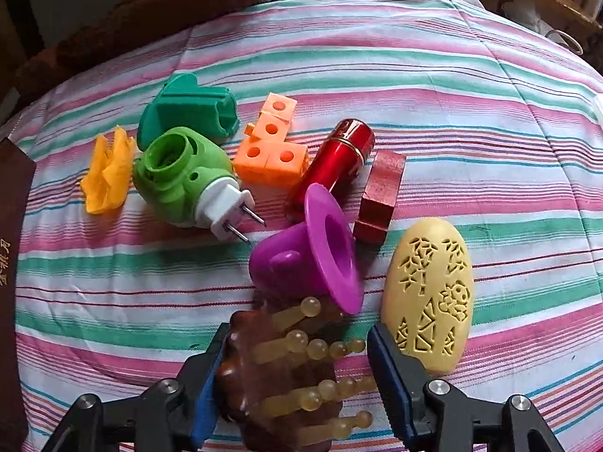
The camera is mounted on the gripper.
- which farther the dark red notched block @ x=381, y=189 vs the striped bedspread @ x=485, y=105: striped bedspread
- the dark red notched block @ x=381, y=189 grasp width (metres): 0.015
